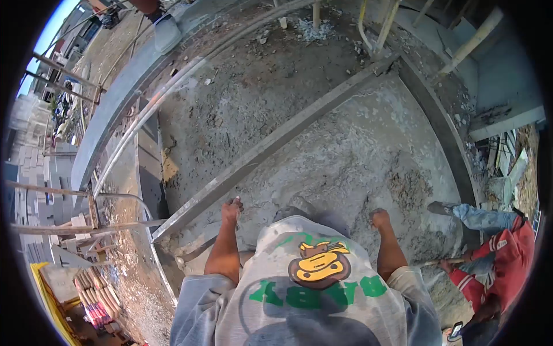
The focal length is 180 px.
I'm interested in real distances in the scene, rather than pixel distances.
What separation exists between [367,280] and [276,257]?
16.2 cm

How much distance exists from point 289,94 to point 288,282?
1.27 meters

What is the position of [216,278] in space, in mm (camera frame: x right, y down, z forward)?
(-122, 212, 300)

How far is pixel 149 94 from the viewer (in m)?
1.42

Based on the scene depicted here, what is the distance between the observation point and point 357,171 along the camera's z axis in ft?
3.51

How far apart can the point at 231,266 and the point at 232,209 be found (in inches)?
7.96

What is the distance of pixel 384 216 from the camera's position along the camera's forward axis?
496 millimetres

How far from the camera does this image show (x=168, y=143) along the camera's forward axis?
1.38 meters

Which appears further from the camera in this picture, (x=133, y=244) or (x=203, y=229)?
(x=133, y=244)

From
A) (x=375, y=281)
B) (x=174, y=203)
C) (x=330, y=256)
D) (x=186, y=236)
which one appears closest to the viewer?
(x=375, y=281)

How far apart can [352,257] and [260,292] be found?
6.78 inches

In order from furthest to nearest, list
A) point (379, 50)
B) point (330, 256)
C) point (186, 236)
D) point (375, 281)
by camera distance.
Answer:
point (186, 236), point (379, 50), point (330, 256), point (375, 281)

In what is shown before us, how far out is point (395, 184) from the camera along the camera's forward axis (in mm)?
965

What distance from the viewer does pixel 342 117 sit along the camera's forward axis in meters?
1.06

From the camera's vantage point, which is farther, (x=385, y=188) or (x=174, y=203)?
(x=174, y=203)

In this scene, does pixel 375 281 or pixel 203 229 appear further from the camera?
pixel 203 229

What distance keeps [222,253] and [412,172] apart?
117.2 centimetres

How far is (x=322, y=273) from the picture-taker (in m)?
0.24

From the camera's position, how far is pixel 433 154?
0.91m

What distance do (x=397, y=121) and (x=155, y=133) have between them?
78.84 inches

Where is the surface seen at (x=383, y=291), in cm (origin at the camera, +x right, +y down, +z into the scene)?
(14.9, 16.6, 17.5)

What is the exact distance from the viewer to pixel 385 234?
449 millimetres

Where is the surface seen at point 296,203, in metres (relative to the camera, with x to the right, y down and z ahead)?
(0.133, 0.202, 1.185)
